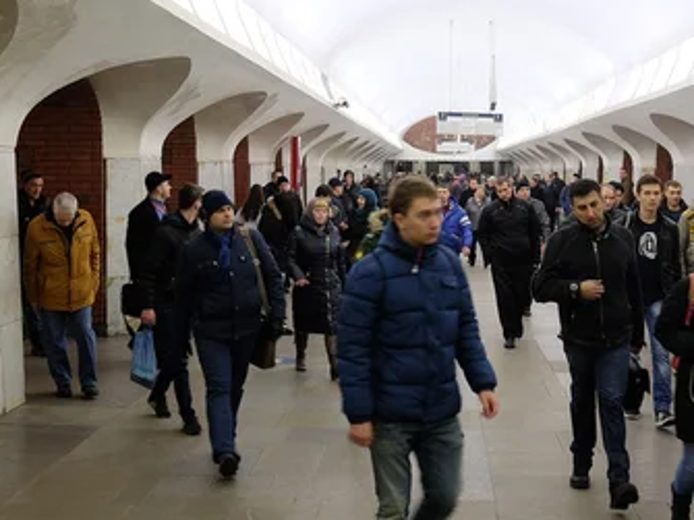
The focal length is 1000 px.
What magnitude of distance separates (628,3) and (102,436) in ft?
44.5

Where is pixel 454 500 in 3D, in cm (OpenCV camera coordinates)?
(39, 87, 365)

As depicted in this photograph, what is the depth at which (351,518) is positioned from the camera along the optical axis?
15.8 feet

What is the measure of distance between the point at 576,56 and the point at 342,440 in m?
21.7

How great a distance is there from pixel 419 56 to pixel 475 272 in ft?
51.0

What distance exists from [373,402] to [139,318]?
3.33 m

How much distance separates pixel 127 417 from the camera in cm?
693

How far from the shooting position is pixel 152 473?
560 cm

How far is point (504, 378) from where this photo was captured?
825 cm

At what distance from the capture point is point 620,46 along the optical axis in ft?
68.6

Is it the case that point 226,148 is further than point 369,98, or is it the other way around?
point 369,98

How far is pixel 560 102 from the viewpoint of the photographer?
3520cm

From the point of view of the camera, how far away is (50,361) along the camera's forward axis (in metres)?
7.65

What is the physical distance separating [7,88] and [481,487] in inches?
164

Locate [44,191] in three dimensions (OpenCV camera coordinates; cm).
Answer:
(-312, -71, 1033)

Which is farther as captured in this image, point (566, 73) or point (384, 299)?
point (566, 73)

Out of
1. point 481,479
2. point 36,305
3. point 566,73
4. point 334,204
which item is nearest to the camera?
point 481,479

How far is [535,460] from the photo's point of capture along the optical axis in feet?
19.0

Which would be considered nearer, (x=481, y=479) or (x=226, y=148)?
(x=481, y=479)

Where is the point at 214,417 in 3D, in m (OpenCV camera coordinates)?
(-0.72, 0.86, 5.51)

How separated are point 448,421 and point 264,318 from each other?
243 centimetres

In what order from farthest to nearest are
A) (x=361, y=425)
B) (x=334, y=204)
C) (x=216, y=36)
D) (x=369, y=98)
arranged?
(x=369, y=98)
(x=334, y=204)
(x=216, y=36)
(x=361, y=425)

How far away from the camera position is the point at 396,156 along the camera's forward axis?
6057cm
